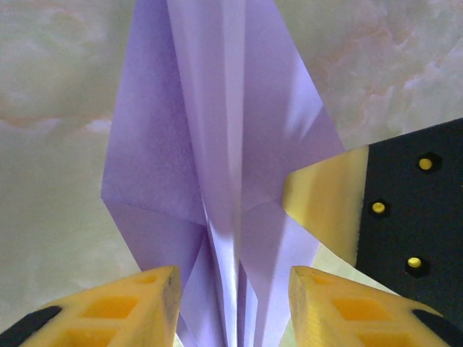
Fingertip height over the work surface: 3.3 centimetres
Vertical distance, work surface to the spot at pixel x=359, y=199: 5.7 centimetres
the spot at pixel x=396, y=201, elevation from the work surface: 6.5 centimetres
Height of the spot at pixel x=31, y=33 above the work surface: 0.0 centimetres
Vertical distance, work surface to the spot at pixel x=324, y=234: 4.7 centimetres
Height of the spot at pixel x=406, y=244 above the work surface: 6.7 centimetres
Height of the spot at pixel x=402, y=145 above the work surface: 6.6 centimetres
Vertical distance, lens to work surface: 12.0 centimetres
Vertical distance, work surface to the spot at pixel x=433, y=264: 7.2 centimetres
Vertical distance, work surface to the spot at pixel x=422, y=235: 7.0 centimetres
